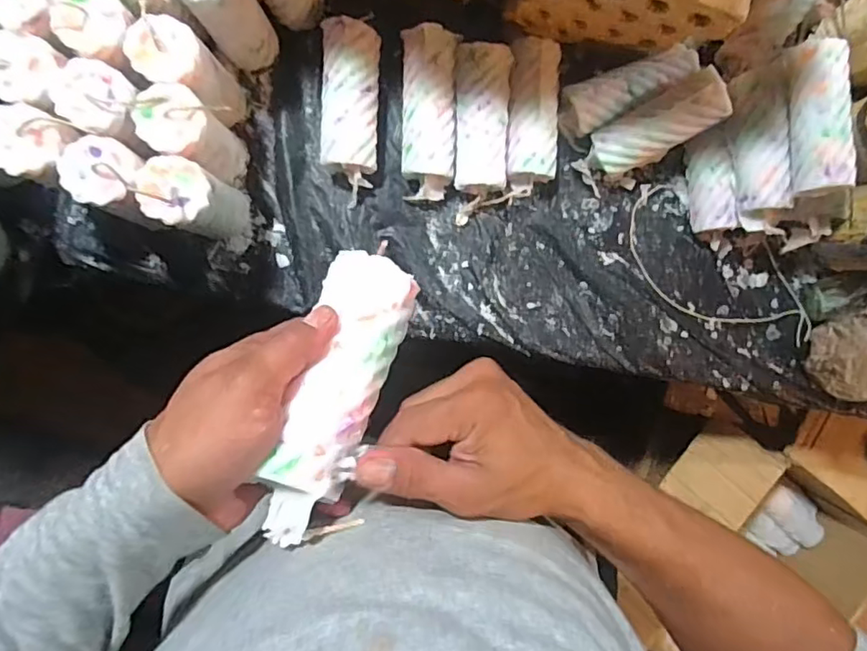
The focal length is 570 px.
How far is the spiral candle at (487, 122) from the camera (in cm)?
58.5
